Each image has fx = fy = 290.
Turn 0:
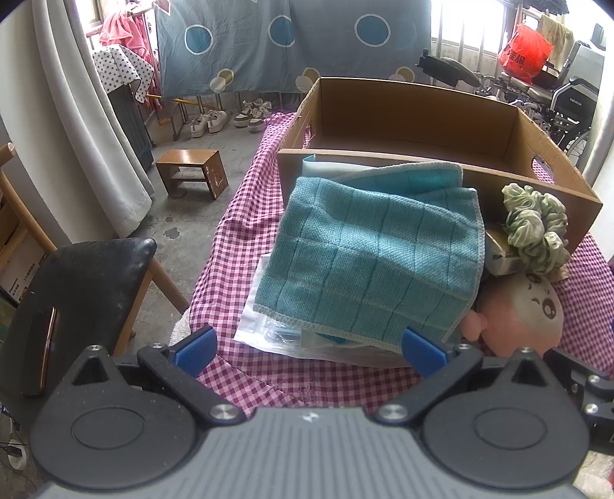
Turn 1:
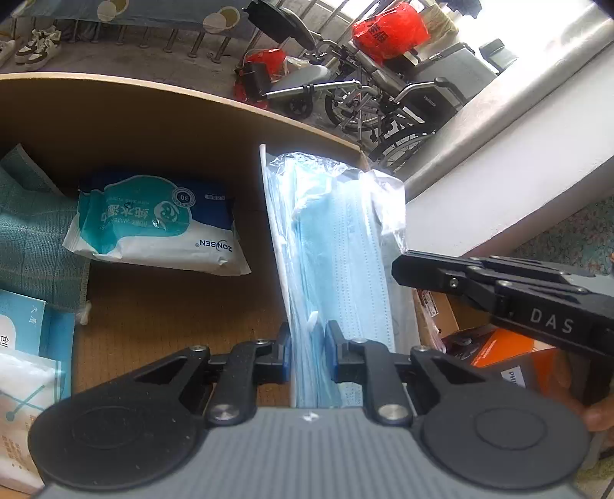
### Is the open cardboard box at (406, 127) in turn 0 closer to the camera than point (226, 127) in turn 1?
No

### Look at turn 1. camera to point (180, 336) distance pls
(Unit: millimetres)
192 millimeters

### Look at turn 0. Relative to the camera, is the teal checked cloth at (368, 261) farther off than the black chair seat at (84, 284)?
No

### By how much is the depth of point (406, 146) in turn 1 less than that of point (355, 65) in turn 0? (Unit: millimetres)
326 millimeters

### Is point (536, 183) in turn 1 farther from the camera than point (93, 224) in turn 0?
No

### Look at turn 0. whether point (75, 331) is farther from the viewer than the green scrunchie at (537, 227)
Yes

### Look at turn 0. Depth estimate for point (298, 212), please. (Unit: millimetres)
181 millimeters

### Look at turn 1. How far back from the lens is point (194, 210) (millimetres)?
203 millimeters

